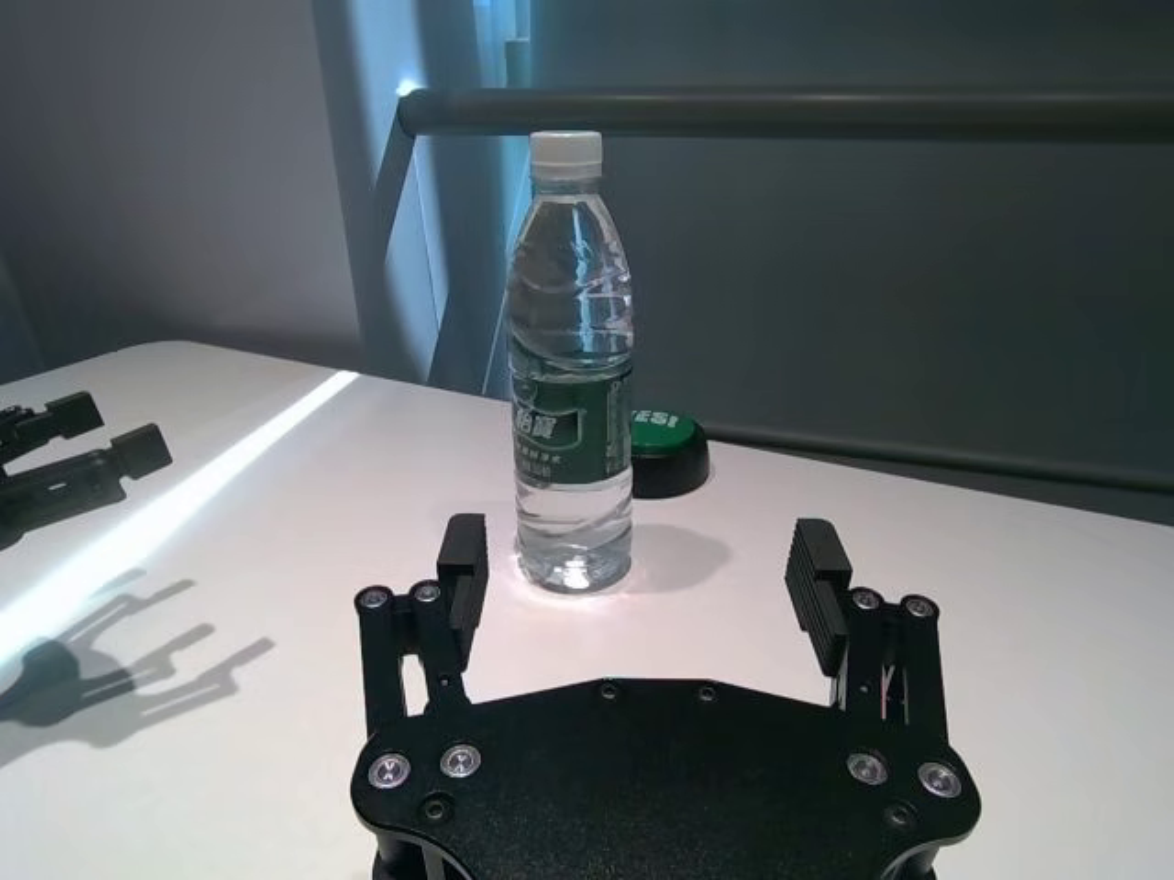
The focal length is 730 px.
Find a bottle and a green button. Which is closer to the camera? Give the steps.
Bottle: at (569, 288), depth ~ 31.0 cm
Green button: at (663, 431), depth ~ 47.6 cm
Comparison: 31.0 < 47.6
Closer: bottle
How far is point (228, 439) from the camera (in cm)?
55.5
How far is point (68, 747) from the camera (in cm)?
29.1
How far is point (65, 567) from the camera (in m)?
0.404
